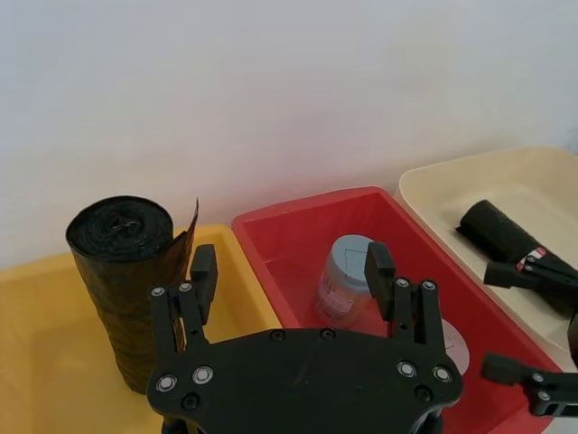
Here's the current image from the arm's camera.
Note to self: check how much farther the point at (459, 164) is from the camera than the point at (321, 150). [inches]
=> About 4.3 inches.
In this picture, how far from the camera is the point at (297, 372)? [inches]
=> About 4.2 inches.
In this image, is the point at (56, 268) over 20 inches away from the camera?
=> No.
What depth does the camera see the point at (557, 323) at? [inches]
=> About 16.0 inches.
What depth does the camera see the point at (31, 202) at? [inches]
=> About 10.6 inches.
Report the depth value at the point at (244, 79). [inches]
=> About 11.3 inches.
